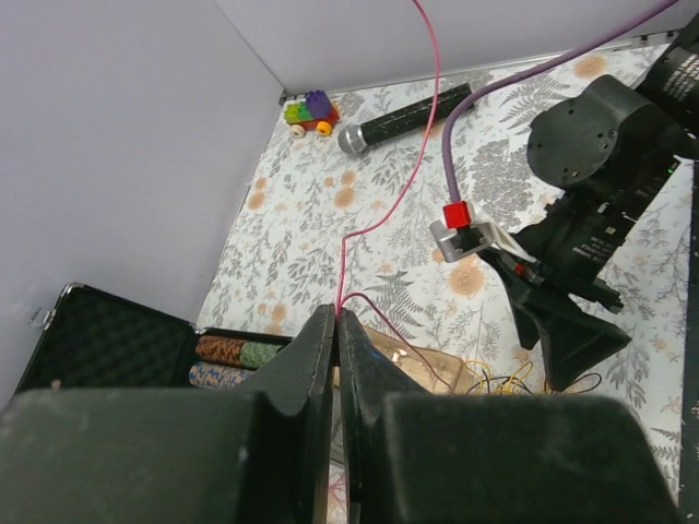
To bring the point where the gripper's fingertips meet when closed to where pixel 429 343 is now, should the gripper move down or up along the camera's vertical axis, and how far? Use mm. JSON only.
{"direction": "down", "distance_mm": 83}

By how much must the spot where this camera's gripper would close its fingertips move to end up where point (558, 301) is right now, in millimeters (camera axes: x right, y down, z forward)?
(163, 9, 167)

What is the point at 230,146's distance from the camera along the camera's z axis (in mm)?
842

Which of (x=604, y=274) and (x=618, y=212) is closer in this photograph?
(x=618, y=212)

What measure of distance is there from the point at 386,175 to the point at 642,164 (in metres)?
0.45

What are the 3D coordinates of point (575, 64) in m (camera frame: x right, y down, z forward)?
(0.346, -0.297, 0.626)

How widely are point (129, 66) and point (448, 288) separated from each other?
59.1 cm

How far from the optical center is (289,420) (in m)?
0.04

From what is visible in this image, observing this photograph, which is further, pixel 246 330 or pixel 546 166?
pixel 246 330

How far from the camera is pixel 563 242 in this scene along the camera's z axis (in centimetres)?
33.4

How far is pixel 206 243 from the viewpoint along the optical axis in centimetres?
81.1

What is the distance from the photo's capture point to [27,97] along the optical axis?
1.814 ft

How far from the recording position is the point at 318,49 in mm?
822

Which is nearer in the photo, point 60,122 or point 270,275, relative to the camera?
point 60,122

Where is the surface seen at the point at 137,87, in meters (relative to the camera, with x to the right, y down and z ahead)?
(-0.324, -0.283, 0.673)

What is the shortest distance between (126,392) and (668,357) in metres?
0.54

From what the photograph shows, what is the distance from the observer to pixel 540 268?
1.055 feet

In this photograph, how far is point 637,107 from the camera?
24.9 centimetres

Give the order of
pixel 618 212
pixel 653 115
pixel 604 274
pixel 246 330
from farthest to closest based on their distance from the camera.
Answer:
1. pixel 246 330
2. pixel 604 274
3. pixel 618 212
4. pixel 653 115

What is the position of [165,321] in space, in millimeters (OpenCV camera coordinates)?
(-281, 89, 684)

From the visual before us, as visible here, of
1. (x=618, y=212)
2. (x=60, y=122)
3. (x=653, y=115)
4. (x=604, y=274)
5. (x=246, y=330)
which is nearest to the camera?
(x=653, y=115)

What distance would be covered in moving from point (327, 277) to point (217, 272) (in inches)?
9.86

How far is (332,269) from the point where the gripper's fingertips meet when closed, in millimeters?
532

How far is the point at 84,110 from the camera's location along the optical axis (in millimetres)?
612

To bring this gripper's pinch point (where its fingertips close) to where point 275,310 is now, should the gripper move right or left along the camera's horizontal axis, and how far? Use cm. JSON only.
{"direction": "left", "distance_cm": 10.5}

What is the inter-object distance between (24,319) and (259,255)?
0.36 m

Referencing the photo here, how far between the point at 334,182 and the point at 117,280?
0.39 meters
